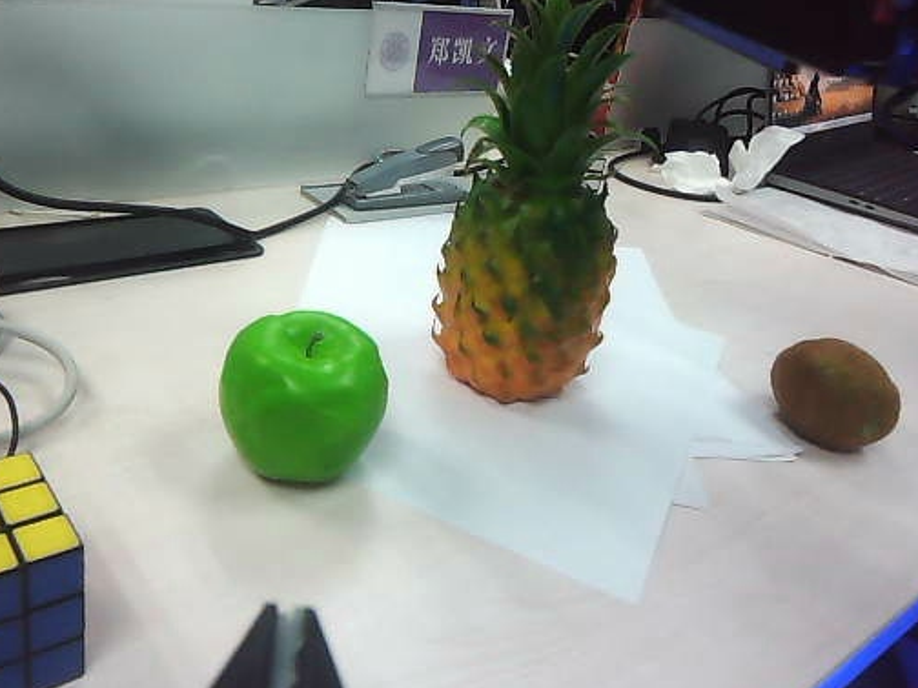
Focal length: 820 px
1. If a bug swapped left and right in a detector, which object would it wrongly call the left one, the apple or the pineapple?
the pineapple
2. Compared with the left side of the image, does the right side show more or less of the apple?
less
